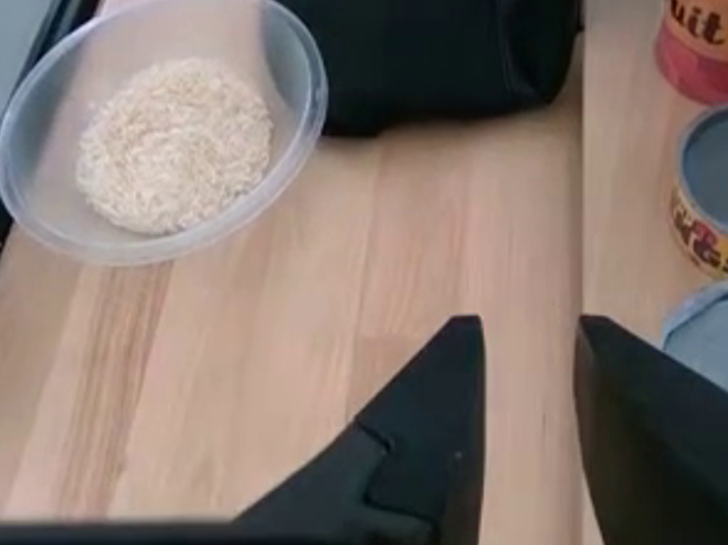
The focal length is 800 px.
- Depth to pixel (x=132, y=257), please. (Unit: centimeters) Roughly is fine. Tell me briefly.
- The camera is 37 cm from pixel (x=132, y=257).
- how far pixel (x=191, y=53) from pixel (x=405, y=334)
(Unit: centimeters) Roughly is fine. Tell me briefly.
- Best guess: 20 cm.
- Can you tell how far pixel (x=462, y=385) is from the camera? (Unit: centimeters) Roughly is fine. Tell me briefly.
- I'd estimate 8 cm.
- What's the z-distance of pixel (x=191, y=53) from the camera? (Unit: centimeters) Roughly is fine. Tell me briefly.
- I'd say 44 cm.
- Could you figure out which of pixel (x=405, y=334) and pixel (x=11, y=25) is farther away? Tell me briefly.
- pixel (x=11, y=25)
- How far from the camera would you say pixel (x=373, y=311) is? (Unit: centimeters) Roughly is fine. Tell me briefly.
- I'd say 37 cm.
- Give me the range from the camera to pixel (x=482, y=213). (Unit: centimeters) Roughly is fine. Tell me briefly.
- It's 38 cm away.
